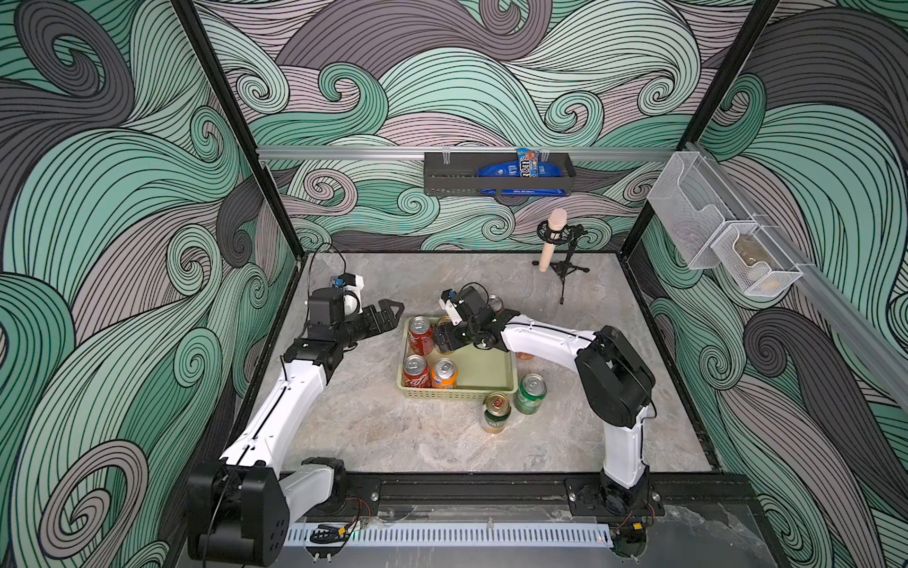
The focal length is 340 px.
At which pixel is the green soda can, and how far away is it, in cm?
(530, 398), 79.2 cm
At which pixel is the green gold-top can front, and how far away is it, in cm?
(497, 406), 77.2 cm
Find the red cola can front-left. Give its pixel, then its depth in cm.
(416, 367), 83.0 cm
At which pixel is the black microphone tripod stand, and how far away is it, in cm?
(564, 240), 94.9 cm
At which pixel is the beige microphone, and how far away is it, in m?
(558, 217), 0.917 m
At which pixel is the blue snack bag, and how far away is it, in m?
(548, 169), 0.939 m
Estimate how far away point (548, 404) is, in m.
0.883
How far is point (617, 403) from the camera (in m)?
0.495
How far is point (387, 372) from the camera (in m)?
0.945
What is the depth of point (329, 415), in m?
0.868
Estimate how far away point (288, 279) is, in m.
1.213
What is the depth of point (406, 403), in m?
0.889
